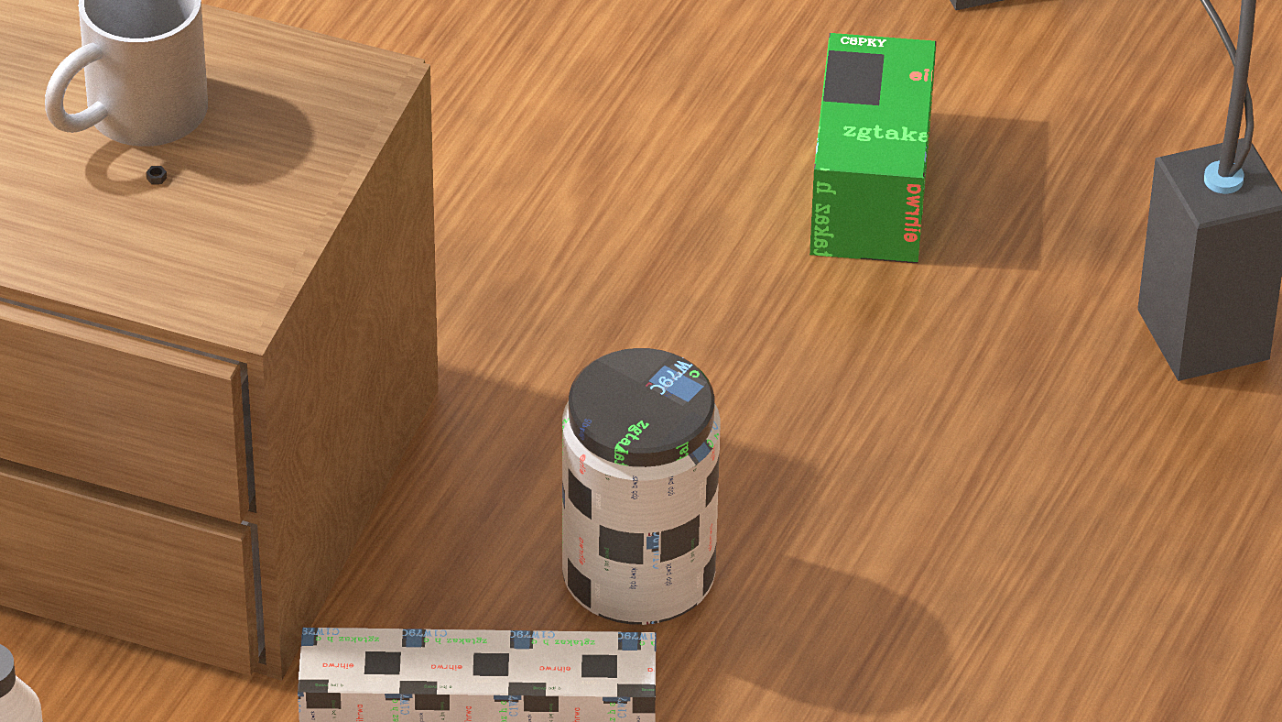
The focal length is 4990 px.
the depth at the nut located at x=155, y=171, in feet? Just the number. 8.9
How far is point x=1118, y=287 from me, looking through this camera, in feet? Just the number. 9.9
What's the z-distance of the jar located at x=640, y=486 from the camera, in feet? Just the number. 9.0
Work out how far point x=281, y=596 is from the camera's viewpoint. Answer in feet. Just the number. 9.0
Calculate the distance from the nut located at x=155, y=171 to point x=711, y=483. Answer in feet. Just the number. 1.2
